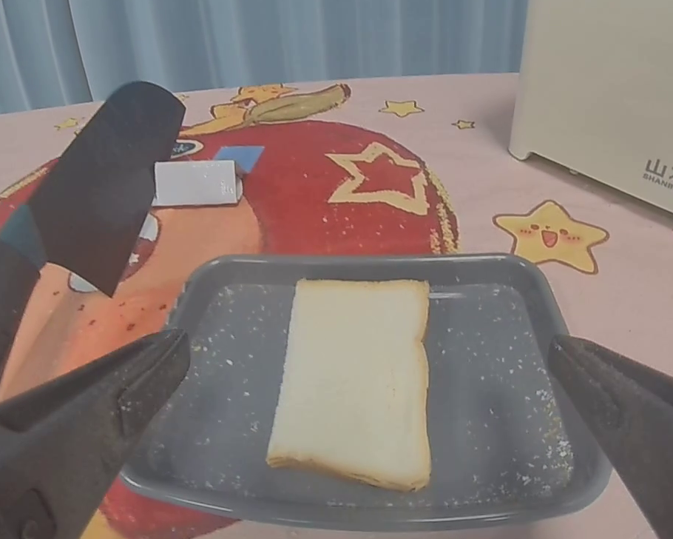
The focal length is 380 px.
Give the depth of the small grey plate at column 498, row 391 relative to the camera. I need it in centimeters. Leave out the unit.
12.9

Not the pixel distance, the real one: how far is point column 580, row 398 from the small grey plate at column 498, row 391? I need it in centimeters. Leave out the unit.
4.2

From where the camera stands, is point column 241, row 234 or point column 34, row 27 closer?
point column 241, row 234

How distant is point column 241, row 234 from point column 350, row 325? I need it in centimeters. Leave out the unit.
9.7

What's the length of the vector from point column 521, row 478 to point column 210, row 251? I need it in centimeters. Leave out the unit.
17.3

Find how much deeper point column 210, row 251 is than point column 350, row 325 in this image. I need it in centimeters. Leave out the unit.
5.8

